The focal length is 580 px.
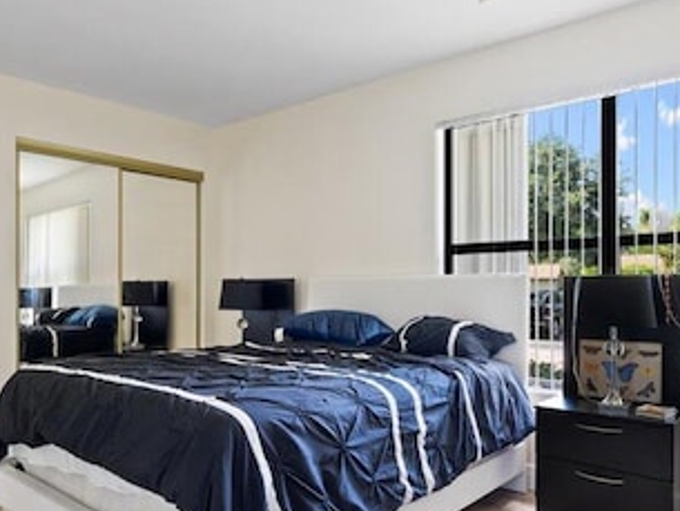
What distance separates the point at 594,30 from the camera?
3416 millimetres

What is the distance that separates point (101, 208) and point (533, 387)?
3.51 metres

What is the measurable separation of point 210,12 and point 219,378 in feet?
6.71

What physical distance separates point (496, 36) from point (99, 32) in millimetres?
2390

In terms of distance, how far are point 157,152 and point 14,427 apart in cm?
303

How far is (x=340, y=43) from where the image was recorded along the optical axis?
3.70m

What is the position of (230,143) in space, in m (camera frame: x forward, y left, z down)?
(5.44, 1.05, -1.04)

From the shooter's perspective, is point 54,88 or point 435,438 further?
point 54,88

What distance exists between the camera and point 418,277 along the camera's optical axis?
3958 mm

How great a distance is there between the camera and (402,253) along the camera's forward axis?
416 cm

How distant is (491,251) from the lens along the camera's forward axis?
12.4ft

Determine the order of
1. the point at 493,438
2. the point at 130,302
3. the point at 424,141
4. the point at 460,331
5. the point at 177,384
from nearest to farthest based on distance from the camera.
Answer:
the point at 177,384 → the point at 493,438 → the point at 460,331 → the point at 424,141 → the point at 130,302

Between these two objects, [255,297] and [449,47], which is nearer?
[449,47]

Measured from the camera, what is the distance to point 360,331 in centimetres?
377

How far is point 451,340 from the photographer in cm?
340

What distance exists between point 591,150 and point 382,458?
224 cm

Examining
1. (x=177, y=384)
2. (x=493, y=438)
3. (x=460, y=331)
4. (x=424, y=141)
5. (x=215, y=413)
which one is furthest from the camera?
(x=424, y=141)

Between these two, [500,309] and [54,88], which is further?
[54,88]

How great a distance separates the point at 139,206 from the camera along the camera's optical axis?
4.92 m

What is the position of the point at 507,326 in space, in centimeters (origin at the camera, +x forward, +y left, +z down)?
(351, -98, 44)

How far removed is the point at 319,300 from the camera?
178 inches

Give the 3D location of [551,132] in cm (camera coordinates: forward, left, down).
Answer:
(358, -125, -72)

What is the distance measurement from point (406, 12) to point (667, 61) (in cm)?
138
